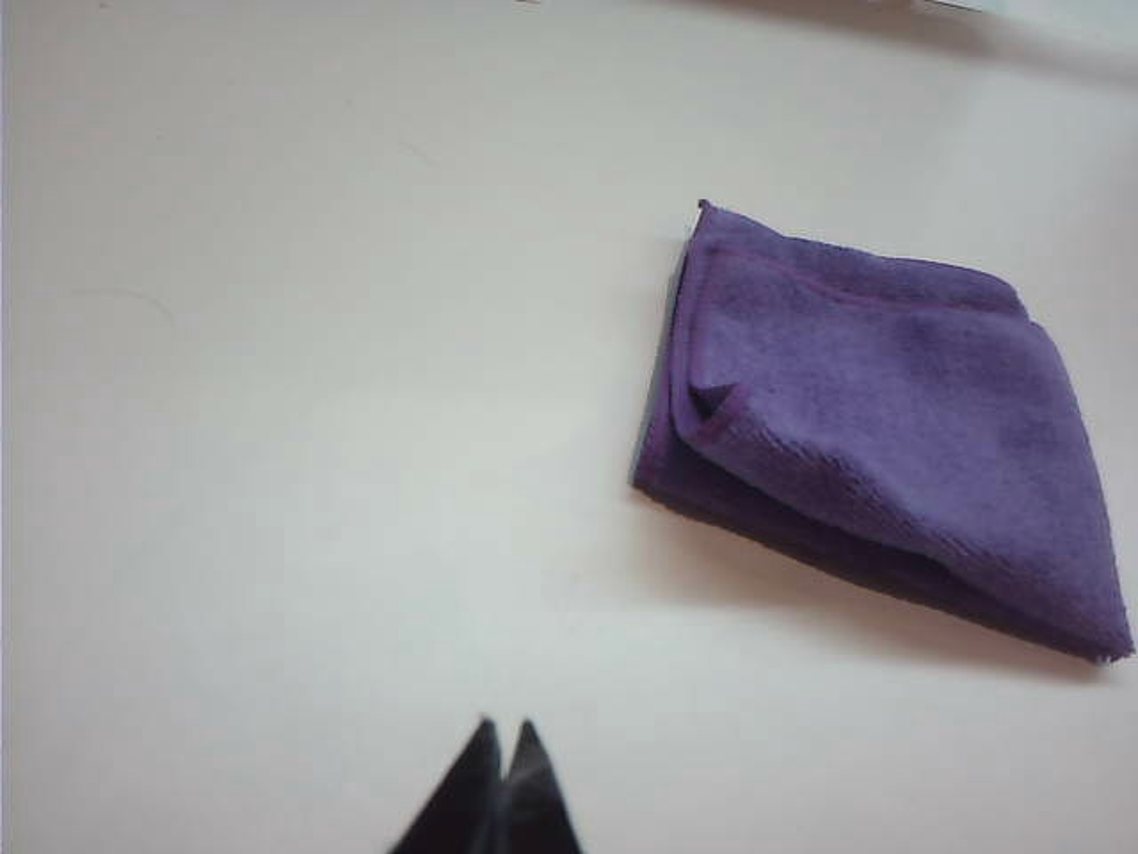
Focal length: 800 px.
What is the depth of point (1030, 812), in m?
0.204
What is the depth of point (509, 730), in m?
0.189
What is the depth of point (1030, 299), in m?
0.374
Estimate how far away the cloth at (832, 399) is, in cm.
25.8
